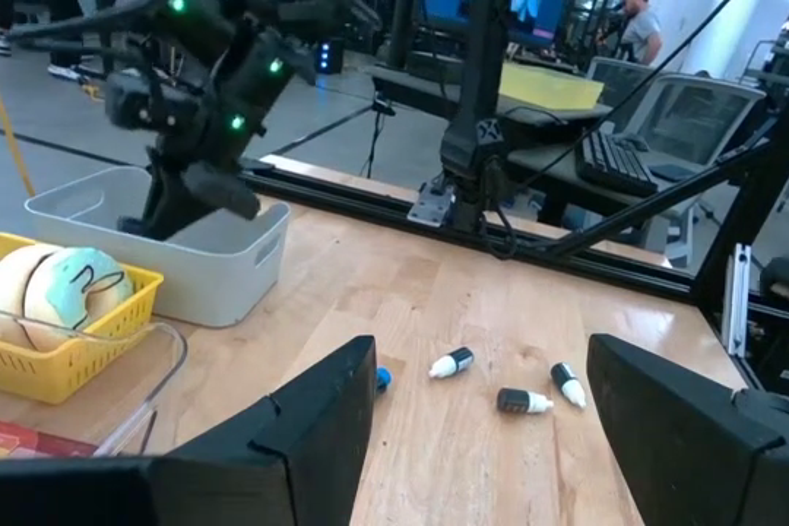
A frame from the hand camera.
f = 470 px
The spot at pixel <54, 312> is 70 mm above the table.
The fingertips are 229 mm off the table.
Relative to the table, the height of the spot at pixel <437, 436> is 0 mm.
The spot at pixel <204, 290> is 45 mm above the table.
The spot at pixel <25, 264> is 84 mm above the table.
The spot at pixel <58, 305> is 73 mm above the table.
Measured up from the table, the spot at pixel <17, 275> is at 80 mm.
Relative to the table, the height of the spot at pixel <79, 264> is 87 mm.
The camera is 296 mm above the table.
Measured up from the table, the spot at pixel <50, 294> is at 79 mm.
